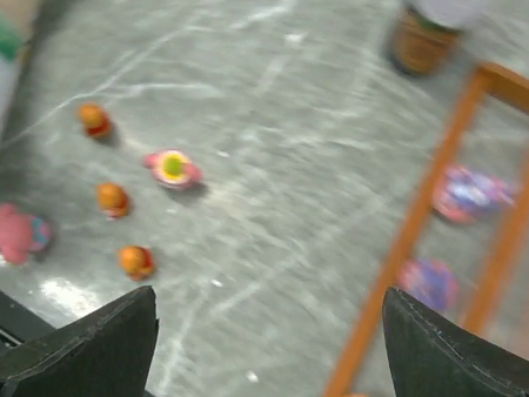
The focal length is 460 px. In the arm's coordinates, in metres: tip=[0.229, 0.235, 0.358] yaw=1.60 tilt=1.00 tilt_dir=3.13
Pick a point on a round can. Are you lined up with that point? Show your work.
Round can: at (429, 27)
Going straight down, the gripper lands at: (265, 299)
Gap right in the picture ≈ 0.156 m
Gap up in the picture ≈ 0.259 m
Picture right, in the arm's axes = (cos(yaw), sin(yaw)) = (cos(1.60), sin(1.60)) = (-0.029, 1.000)
Picture up, in the arm's axes = (-sin(yaw), cos(yaw)) = (-1.000, -0.029)
Move = gap right · picture right + gap up · picture up = 0.156 · (-0.029, 1.000) + 0.259 · (-1.000, -0.029) = (-0.264, 0.148) m
New position = tip + move = (0.229, 0.235) + (-0.264, 0.148) = (-0.035, 0.383) m
Distance to move = √((-0.264)² + 0.148²) = 0.303 m
Lined up (within 0.02 m)? 0.303 ≥ 0.02, so no
